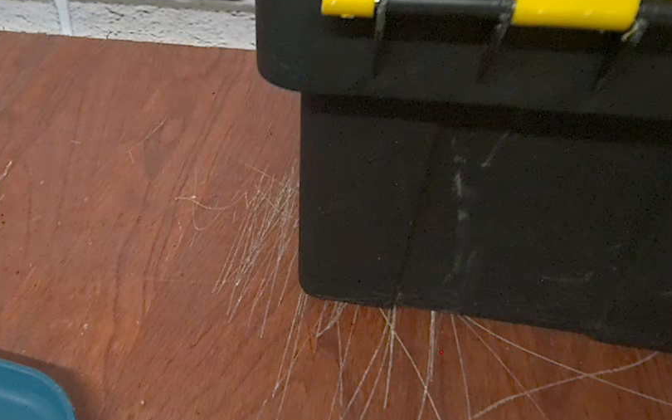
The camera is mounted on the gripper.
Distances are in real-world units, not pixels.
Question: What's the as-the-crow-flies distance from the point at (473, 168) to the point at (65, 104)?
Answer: Roughly 284 mm.

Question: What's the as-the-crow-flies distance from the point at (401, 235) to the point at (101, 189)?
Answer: Roughly 171 mm.

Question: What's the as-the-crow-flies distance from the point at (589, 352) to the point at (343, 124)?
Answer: Roughly 131 mm.

